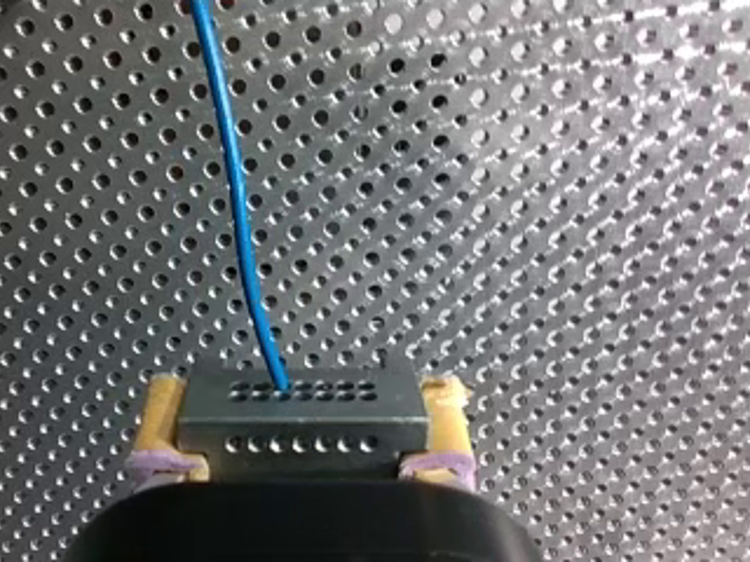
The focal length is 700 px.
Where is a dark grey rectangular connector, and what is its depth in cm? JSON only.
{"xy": [336, 427], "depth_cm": 11.0}
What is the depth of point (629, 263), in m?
0.388
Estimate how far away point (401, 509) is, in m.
0.085
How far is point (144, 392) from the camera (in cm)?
42.8
